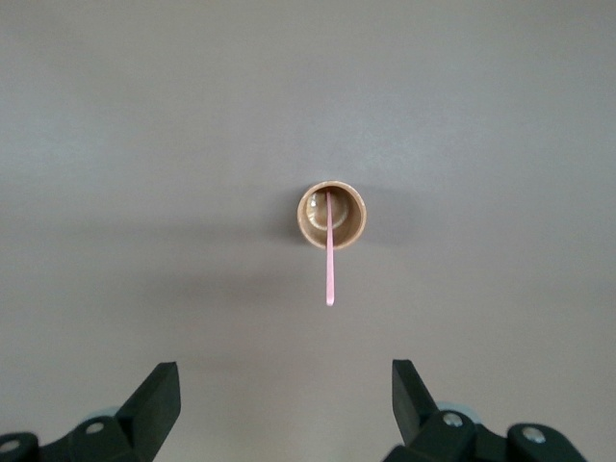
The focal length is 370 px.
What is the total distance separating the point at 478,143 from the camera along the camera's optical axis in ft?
1.802

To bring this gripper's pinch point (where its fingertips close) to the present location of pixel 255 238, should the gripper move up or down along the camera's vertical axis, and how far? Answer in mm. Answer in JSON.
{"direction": "up", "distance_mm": 51}

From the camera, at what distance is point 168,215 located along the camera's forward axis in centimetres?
56.6

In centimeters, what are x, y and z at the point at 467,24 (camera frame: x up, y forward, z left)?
(29.7, 52.6, -22.4)

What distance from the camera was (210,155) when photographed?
55.3 cm

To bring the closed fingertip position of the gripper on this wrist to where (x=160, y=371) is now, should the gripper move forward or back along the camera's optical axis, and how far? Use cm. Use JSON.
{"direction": "back", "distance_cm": 1.9}

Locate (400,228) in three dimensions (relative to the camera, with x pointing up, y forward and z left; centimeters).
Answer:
(0.6, 56.7, -13.8)

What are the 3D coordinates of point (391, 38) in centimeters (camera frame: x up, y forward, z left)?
(27.7, 52.9, -11.6)

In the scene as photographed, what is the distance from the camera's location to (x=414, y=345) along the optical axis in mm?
593

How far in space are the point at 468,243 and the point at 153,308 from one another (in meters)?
0.501

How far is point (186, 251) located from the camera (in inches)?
22.58

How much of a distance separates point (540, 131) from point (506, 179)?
84mm

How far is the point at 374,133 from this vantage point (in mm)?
548

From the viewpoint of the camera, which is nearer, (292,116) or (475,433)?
(475,433)

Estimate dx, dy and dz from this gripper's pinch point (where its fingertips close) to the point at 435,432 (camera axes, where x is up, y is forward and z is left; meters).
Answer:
(0.006, -0.064, -0.045)

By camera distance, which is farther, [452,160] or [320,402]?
[320,402]

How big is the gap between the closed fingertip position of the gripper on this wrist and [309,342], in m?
0.445

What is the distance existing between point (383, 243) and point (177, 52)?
0.411 meters

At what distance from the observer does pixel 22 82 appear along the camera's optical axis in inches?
21.21

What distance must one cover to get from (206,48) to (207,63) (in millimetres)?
20

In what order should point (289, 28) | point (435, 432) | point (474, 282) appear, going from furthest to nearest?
1. point (474, 282)
2. point (289, 28)
3. point (435, 432)

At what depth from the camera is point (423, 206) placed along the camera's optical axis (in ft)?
1.845

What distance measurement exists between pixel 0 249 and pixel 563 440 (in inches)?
28.60

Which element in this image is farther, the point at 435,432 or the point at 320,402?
the point at 320,402

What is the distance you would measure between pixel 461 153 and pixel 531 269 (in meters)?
0.213

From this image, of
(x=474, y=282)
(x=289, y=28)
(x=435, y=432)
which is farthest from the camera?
(x=474, y=282)

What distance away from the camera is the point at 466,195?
1.837 ft
